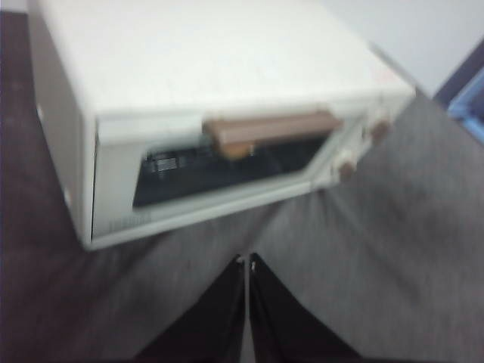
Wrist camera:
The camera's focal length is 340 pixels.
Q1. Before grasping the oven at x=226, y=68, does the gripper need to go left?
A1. yes

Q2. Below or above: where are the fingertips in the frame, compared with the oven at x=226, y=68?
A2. below

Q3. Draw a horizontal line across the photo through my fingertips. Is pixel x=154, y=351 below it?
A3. yes

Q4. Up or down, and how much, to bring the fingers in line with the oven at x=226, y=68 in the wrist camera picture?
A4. 60 millimeters up

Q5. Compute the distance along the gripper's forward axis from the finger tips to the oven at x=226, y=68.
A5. about 181 millimeters

